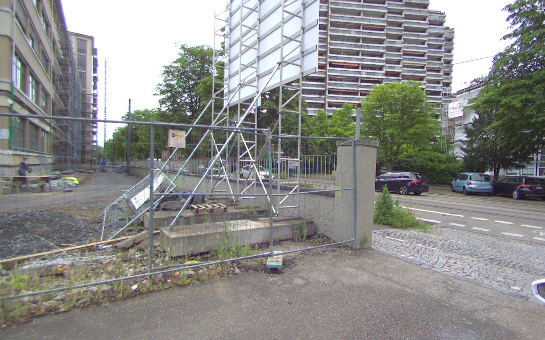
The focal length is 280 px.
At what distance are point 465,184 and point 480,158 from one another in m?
6.74

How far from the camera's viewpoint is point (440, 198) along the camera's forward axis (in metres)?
15.0

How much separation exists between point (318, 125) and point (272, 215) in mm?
48896

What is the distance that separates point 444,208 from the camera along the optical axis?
11610 millimetres

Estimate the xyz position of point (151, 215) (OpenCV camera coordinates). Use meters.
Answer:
(-2.65, 0.90, 6.02)

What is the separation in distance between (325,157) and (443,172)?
27.7 meters

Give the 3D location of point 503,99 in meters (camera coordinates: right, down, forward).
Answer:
(13.71, -4.19, 16.74)

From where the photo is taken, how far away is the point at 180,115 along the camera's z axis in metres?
25.2

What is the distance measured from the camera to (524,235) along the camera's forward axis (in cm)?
749

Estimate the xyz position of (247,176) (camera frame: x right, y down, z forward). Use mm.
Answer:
(-754, 129, 7824)

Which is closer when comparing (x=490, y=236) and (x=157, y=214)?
(x=157, y=214)

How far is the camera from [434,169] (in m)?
28.4

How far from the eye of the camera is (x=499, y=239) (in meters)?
6.95

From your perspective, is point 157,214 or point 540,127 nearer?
point 157,214

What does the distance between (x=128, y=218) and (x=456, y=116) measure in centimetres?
4194

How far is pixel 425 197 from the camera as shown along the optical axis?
15.3 metres

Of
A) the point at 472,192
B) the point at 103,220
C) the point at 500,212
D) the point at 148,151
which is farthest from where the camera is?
the point at 472,192

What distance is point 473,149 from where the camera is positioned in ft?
80.9

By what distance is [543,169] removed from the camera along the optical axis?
94.6ft

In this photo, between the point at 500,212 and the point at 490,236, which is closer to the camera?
the point at 490,236

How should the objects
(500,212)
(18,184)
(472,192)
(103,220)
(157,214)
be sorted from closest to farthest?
1. (157,214)
2. (103,220)
3. (500,212)
4. (18,184)
5. (472,192)

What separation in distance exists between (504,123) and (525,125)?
248 centimetres

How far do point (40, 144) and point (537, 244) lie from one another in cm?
3897
